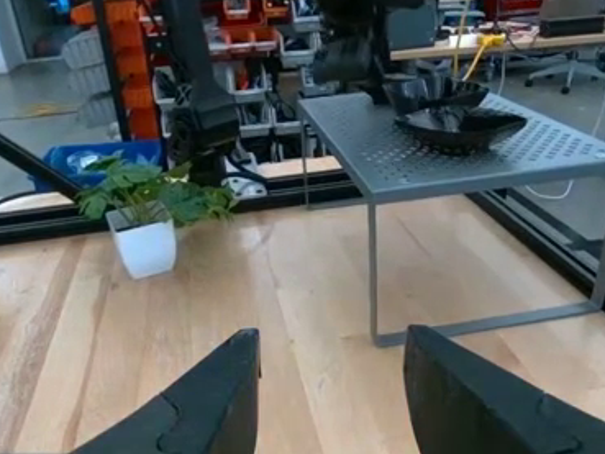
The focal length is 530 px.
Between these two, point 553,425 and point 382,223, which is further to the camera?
point 382,223

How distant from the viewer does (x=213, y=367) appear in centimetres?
8.2

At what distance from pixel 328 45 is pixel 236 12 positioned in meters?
1.88

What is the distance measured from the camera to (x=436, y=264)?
61.2cm

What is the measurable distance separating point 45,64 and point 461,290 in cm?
560.0

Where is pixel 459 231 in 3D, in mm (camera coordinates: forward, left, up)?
(679, -197, -7)

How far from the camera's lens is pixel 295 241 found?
0.68 metres

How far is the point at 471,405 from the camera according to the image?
75 millimetres

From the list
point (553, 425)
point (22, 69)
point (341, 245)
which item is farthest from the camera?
point (22, 69)

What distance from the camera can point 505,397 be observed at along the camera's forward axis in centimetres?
7.3

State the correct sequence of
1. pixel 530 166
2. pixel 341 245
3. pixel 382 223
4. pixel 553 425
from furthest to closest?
pixel 382 223 > pixel 341 245 > pixel 530 166 > pixel 553 425

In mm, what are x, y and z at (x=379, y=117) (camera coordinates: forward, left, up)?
(601, -84, 121)

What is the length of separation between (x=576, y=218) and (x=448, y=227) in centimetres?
213.2

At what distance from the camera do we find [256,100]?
235.8cm

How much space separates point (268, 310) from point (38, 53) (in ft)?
17.60

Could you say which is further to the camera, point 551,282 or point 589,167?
point 551,282

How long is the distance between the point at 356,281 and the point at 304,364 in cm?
14.7

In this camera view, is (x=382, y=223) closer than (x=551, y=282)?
No

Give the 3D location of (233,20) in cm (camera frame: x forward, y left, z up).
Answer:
(225.8, 29.3, 86.2)

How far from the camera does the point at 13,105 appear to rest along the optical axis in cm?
395.5

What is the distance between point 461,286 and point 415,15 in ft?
6.38

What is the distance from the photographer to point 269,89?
7.701 ft

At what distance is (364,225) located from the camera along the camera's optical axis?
712 millimetres
